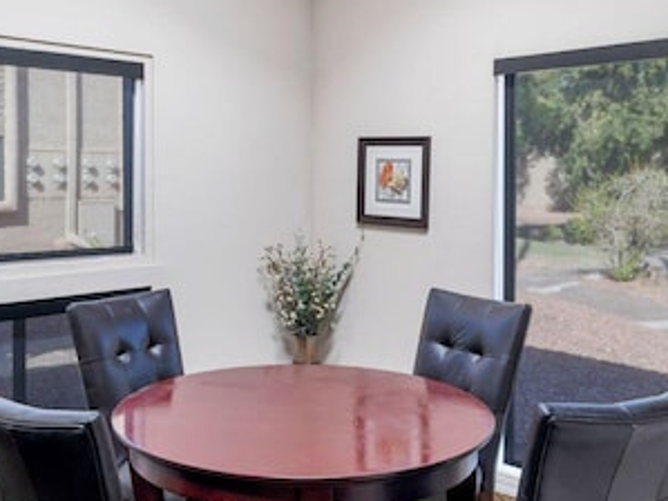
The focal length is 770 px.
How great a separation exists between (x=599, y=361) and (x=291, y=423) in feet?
6.31

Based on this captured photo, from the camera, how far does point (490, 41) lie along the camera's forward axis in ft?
12.1

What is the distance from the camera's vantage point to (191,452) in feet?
6.68

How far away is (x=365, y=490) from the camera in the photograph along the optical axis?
76.5 inches

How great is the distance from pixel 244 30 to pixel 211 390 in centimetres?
226

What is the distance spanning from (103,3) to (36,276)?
4.26ft

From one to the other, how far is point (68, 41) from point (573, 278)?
8.38 ft

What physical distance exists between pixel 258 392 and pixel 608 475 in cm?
125

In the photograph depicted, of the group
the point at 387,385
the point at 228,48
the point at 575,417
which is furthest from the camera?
the point at 228,48

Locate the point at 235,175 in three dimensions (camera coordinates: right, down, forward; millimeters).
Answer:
(-541, -412, 4166)

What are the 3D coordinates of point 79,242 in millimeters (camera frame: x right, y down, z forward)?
(-1231, -40, 3655)

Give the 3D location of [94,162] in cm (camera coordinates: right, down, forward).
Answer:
(-117, -43, 368)

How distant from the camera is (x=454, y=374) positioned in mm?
2907

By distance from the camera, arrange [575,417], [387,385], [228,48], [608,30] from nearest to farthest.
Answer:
1. [575,417]
2. [387,385]
3. [608,30]
4. [228,48]

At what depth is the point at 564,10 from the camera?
11.3ft

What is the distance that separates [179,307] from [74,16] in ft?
4.97

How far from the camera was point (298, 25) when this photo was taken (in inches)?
174

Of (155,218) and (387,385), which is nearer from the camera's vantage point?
(387,385)

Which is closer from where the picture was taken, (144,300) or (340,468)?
(340,468)

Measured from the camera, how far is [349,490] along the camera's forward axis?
193cm

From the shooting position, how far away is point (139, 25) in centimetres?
365

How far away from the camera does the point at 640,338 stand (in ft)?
11.5

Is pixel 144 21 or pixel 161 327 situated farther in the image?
pixel 144 21
